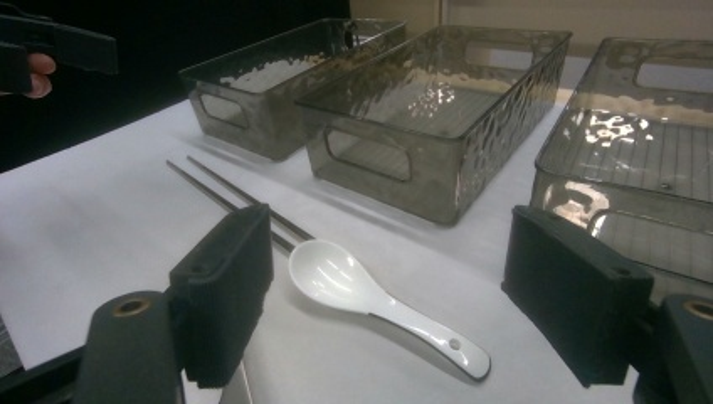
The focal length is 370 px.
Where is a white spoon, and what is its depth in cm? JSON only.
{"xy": [330, 276], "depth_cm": 24.6}
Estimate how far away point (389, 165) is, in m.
0.30
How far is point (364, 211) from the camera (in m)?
0.30
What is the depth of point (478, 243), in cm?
26.3
